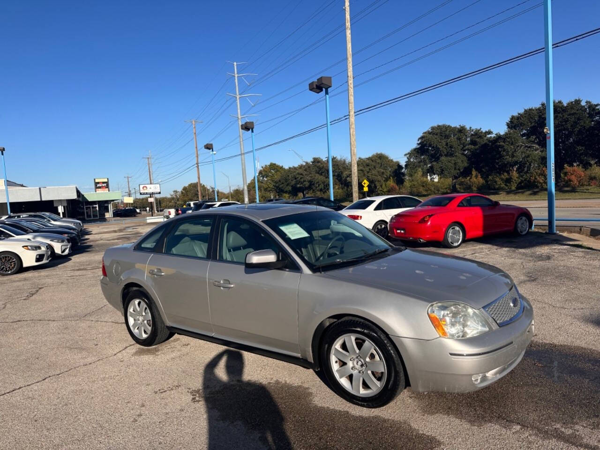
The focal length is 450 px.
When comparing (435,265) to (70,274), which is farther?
(70,274)

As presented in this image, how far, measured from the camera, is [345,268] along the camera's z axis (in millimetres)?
3961

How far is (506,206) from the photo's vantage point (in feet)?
41.4

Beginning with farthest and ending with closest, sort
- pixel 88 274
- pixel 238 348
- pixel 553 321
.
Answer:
pixel 88 274, pixel 553 321, pixel 238 348

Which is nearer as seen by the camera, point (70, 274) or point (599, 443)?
point (599, 443)

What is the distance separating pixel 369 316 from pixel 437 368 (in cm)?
60

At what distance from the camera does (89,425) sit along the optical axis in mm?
3562

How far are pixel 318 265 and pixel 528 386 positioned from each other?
204 cm

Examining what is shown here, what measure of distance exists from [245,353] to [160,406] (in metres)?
1.25

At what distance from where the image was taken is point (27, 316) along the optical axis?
23.4ft

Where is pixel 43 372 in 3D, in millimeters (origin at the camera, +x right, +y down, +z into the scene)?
(-2719, 1570, 4730)

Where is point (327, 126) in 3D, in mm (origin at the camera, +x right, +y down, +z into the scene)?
(1433, -5133, 23297)

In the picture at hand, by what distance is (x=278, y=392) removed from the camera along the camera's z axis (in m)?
3.94

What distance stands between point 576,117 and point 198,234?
51.9 m

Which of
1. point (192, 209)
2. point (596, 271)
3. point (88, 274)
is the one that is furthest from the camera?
point (192, 209)

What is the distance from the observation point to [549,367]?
412 centimetres

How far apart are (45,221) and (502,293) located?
78.9 feet

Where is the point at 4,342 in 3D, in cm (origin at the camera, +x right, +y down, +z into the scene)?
(-386, 154, 583)

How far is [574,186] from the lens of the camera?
38969 mm

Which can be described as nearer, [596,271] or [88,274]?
[596,271]

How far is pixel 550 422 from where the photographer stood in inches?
126

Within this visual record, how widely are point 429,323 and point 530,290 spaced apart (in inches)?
175

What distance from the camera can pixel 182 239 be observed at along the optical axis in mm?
5117
